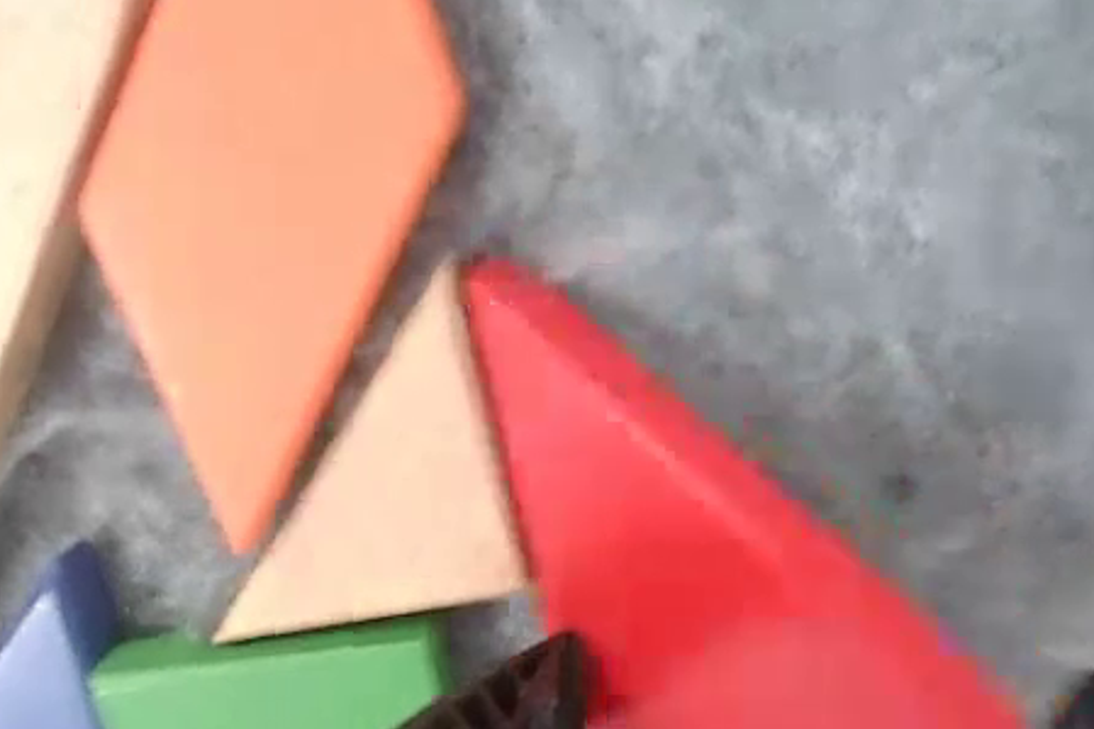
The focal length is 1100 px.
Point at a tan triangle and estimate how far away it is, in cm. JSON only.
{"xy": [400, 525], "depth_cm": 11.1}
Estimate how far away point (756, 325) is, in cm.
11.3
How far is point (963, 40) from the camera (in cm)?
10.4
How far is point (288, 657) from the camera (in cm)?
11.6
